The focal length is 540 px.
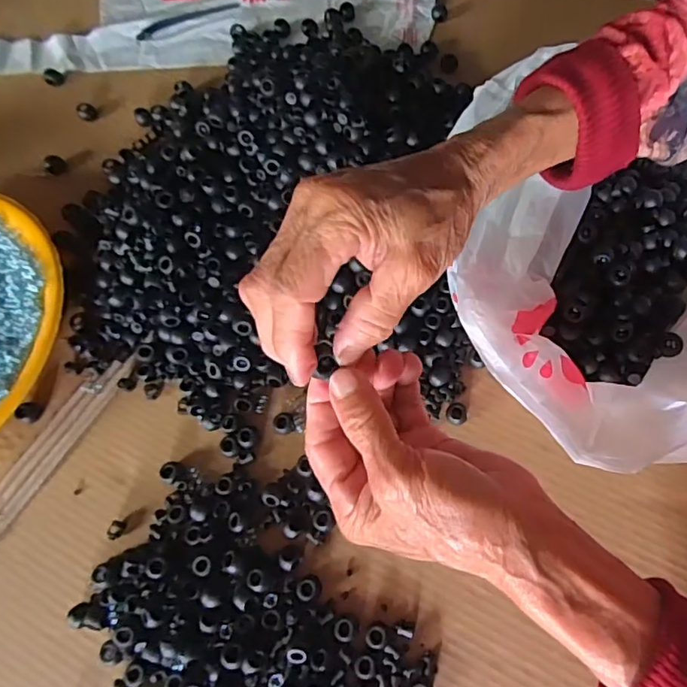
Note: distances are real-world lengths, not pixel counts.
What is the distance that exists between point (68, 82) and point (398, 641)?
1.872ft

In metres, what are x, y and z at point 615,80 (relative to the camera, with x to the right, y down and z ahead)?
(0.135, -0.130, 0.247)

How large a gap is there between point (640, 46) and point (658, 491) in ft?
0.880

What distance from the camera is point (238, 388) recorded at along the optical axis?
0.414m

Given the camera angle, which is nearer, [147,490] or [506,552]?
[506,552]

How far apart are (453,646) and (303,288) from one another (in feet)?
0.831

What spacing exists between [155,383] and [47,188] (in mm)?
219

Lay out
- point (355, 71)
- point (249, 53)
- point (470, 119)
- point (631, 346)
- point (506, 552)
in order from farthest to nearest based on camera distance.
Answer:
point (249, 53), point (355, 71), point (470, 119), point (631, 346), point (506, 552)

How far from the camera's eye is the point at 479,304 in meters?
0.319

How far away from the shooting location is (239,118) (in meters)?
0.457

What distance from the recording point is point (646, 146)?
0.276 meters

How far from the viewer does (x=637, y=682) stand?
0.204m

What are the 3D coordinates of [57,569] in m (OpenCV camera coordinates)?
(-0.187, 0.154, 0.407)

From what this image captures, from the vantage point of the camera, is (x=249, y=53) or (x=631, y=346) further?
(x=249, y=53)

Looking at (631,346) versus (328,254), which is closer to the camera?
(328,254)

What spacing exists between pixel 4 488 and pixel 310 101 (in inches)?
14.19

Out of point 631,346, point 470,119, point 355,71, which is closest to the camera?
point 631,346

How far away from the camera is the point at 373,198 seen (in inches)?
8.50

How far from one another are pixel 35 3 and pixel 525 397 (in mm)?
659

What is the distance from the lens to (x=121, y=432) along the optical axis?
43.3cm

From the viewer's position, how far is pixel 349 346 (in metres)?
0.238

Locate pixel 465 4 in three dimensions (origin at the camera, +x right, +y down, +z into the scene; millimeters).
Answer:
(128, -343, 536)

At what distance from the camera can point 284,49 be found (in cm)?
51.4
